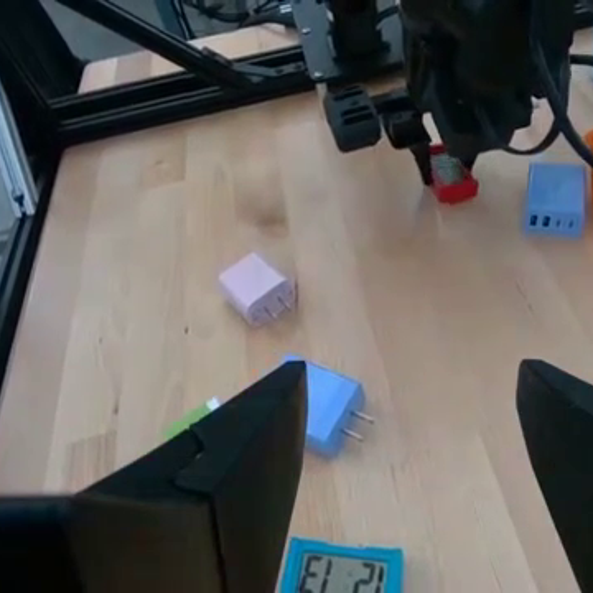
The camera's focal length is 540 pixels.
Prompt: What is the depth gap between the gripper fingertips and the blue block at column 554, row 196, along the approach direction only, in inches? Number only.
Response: 12.6

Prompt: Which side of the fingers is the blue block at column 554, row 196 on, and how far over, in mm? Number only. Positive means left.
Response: -133

